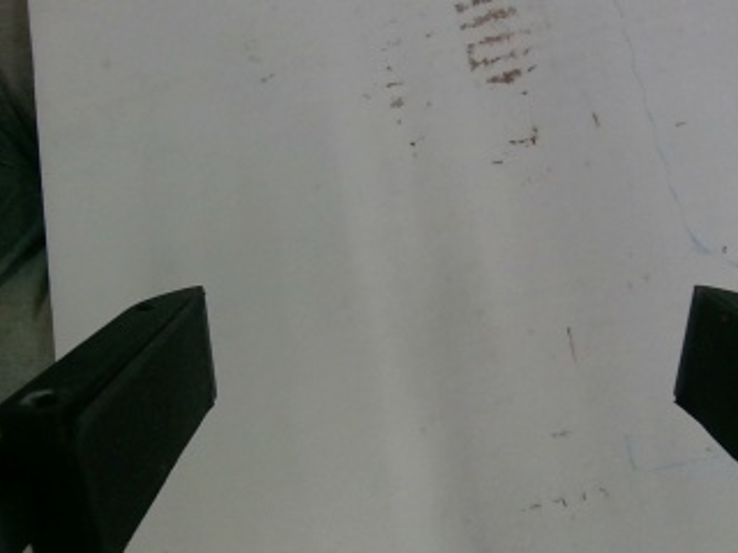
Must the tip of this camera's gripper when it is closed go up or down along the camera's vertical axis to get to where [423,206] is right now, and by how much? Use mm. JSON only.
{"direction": "up", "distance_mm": 40}

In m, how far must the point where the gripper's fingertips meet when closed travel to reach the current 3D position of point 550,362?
0.128

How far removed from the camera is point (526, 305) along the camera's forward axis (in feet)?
0.729

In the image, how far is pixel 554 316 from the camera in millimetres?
220

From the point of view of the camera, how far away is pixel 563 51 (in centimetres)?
23.9

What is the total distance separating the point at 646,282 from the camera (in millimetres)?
217

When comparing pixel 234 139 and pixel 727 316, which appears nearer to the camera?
pixel 727 316

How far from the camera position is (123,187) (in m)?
0.256

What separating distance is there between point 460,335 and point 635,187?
0.349 ft

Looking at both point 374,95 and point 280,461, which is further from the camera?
point 374,95

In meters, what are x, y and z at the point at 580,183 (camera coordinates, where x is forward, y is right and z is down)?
(0.228, 0.098, -0.044)

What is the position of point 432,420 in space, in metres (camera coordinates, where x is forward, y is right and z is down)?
(0.219, 0.028, 0.063)

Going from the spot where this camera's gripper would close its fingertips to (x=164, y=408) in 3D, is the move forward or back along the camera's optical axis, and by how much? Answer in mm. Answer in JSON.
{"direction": "back", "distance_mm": 32}

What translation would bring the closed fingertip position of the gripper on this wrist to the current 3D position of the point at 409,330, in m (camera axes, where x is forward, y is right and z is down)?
(0.115, 0.003, 0.018)

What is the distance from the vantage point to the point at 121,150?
259 mm

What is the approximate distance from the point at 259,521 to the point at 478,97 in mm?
220

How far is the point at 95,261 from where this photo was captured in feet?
0.825

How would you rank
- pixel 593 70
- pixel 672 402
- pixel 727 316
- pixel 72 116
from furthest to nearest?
1. pixel 72 116
2. pixel 593 70
3. pixel 672 402
4. pixel 727 316

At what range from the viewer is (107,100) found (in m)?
0.265

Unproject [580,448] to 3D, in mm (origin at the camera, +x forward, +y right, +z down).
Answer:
(210, 91, 74)

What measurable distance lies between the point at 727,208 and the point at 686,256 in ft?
0.099

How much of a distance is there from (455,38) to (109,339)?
228 mm

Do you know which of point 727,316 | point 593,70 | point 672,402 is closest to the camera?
point 727,316

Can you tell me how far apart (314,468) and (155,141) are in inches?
6.99

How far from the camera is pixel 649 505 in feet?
0.664
